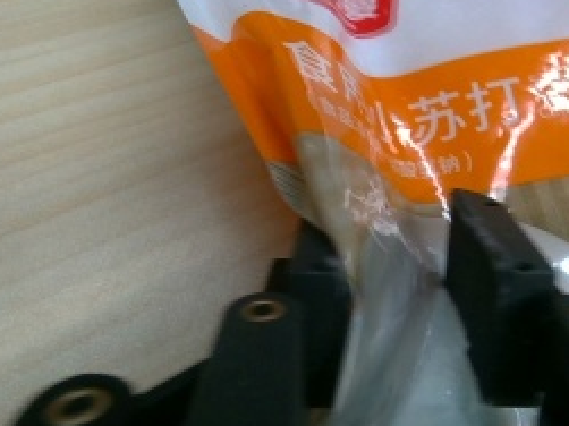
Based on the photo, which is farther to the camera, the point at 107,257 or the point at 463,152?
the point at 107,257

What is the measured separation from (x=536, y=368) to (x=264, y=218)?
2.82 inches

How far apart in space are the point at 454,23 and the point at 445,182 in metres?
0.039

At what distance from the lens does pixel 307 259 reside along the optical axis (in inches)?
3.17

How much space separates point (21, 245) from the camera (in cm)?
11.7

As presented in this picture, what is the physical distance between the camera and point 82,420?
0.060m

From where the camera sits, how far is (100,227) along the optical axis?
0.121 meters

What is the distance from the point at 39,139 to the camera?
0.129 m

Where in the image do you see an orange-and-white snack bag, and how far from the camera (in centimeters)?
(511,100), 9.2 centimeters

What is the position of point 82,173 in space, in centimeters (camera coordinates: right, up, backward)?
(-4.8, 1.0, -12.6)

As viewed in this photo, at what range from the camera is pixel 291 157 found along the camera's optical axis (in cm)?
9.1

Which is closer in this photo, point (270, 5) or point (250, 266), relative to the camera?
point (270, 5)

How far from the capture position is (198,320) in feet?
0.371

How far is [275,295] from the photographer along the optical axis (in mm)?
74

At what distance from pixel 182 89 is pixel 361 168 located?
72 mm

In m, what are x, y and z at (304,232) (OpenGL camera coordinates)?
(0.004, -0.003, -0.089)

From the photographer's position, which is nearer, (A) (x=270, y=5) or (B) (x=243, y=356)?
(B) (x=243, y=356)

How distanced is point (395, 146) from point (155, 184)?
0.062 metres
